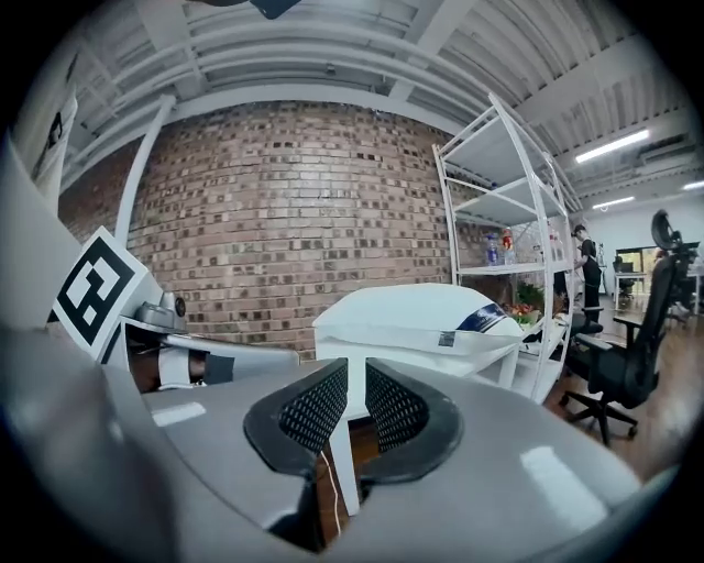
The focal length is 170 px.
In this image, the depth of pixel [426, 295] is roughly 483 mm.
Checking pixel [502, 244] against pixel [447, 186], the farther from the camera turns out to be pixel [447, 186].
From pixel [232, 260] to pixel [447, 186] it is 1426 mm.
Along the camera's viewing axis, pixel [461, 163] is 1001 mm out.
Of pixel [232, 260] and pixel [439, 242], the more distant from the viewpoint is pixel [439, 242].
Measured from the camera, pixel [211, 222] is 737 mm away.
